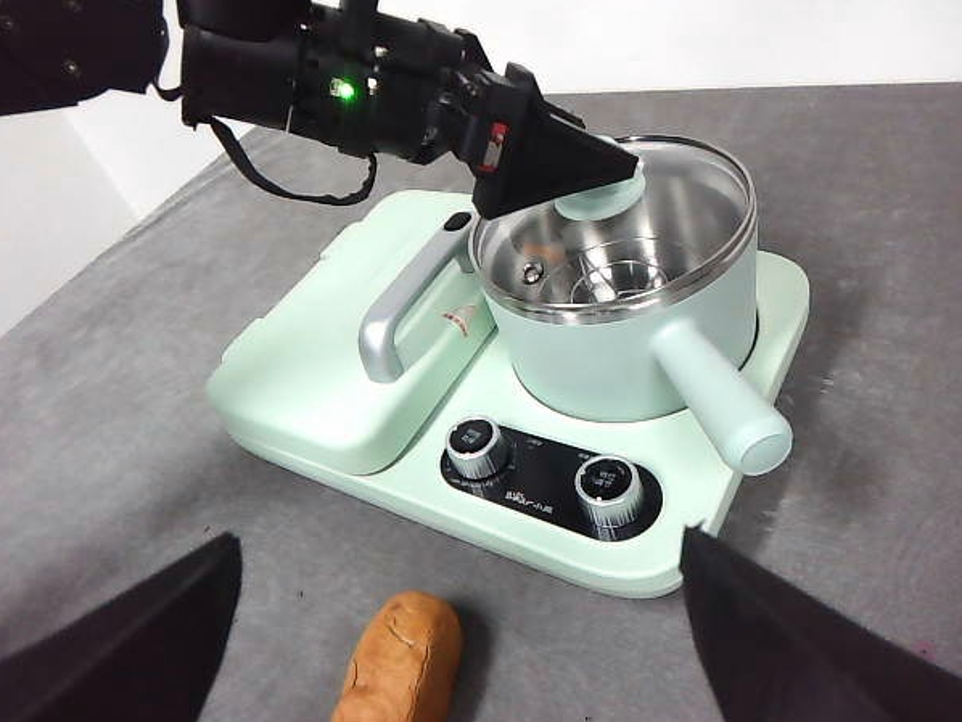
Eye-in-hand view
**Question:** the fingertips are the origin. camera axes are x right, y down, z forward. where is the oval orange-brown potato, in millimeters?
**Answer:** [-30, 120, 241]

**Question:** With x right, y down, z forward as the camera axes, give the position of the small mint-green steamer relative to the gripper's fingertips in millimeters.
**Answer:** [85, -41, 257]

